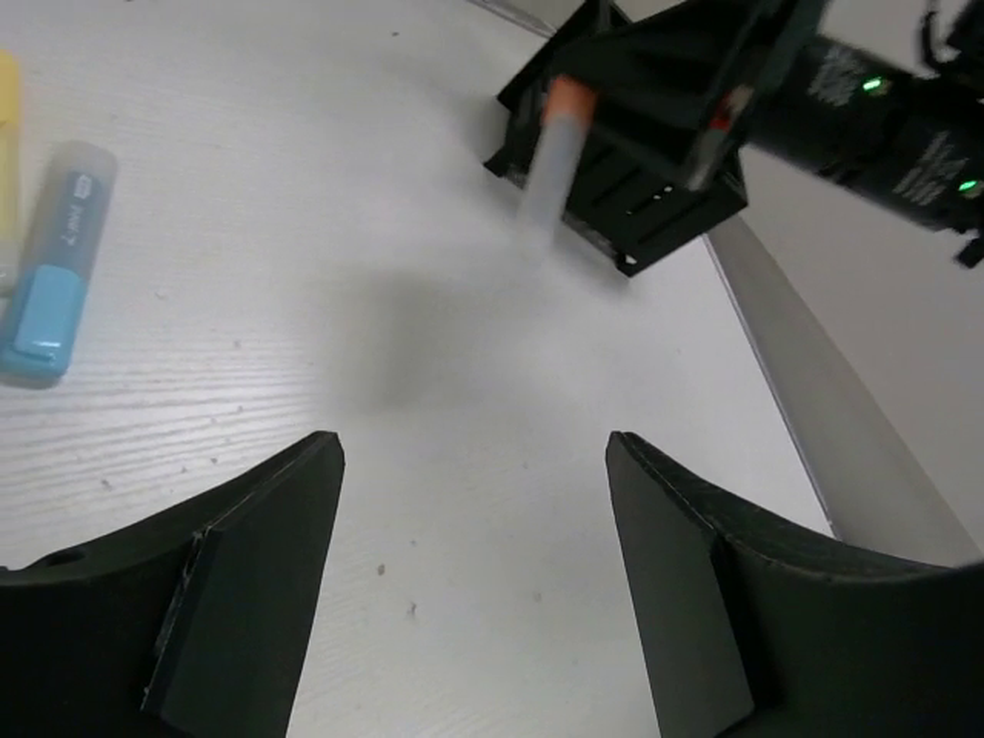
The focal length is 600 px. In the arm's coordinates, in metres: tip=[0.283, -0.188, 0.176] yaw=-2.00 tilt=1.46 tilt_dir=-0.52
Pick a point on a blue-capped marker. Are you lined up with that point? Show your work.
Blue-capped marker: pixel (39, 326)
Going straight down, the gripper lands at: (241, 570)
Gap right in the picture: about -0.102 m
Gap up in the picture: about 0.076 m
Picture right, in the arm's axes = (cos(yaw), sin(yaw)) = (cos(-2.00), sin(-2.00)) = (-0.416, -0.909)
Picture up, in the arm's axes = (-sin(yaw), cos(yaw)) = (0.909, -0.416)
Move = gap right * picture right + gap up * picture up = -0.102 * (-0.416, -0.909) + 0.076 * (0.909, -0.416) = (0.112, 0.061) m
Goal = tip + move = (0.283, -0.188) + (0.112, 0.061) = (0.395, -0.127) m
Distance to move = sqrt(0.112^2 + 0.061^2) = 0.128 m
Lined up (within 0.02 m)? 0.128 >= 0.02, so no
